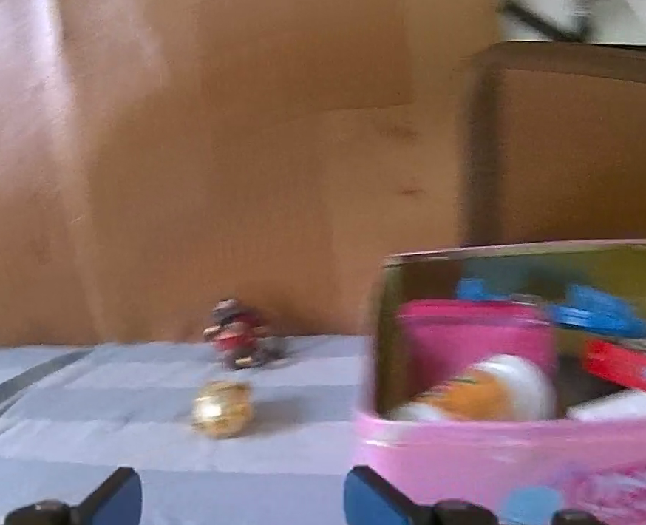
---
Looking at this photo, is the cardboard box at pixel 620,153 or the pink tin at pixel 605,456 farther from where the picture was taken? The cardboard box.
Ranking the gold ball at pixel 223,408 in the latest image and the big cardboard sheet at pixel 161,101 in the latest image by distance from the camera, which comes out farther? The big cardboard sheet.
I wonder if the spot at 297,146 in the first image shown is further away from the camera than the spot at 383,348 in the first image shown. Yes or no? Yes.
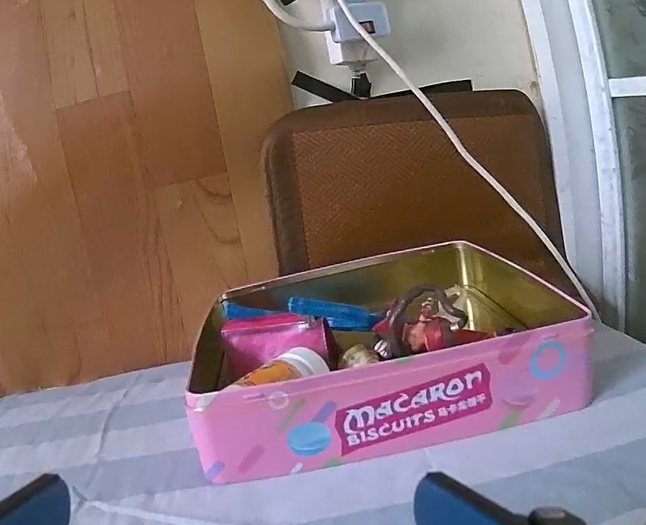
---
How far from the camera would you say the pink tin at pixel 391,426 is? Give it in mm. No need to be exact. 355 mm.
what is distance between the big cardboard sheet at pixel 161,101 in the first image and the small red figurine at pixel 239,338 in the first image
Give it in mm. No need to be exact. 226 mm.
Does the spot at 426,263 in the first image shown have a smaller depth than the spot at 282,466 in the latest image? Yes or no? No.
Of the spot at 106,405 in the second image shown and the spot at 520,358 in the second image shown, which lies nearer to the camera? The spot at 520,358 in the second image shown.
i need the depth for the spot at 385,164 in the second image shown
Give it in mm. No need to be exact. 627 mm.
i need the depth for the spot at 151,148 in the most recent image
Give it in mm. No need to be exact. 587 mm.
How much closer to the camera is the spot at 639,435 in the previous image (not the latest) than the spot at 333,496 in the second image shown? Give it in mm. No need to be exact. 131 mm.
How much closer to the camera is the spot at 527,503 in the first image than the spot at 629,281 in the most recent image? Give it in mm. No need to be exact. 449 mm.
